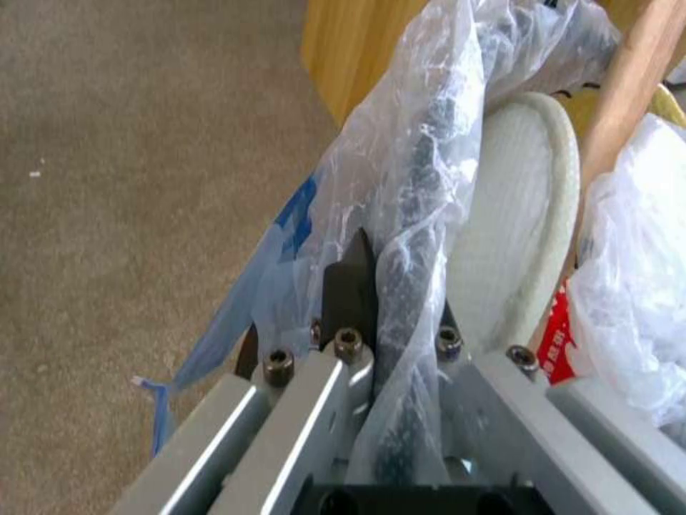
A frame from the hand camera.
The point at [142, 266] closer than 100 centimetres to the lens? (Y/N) Y
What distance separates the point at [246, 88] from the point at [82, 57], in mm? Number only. 268
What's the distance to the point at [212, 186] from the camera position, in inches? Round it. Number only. 21
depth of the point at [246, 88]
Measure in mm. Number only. 666
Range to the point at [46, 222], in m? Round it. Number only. 0.44
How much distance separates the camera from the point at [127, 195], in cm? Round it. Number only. 49
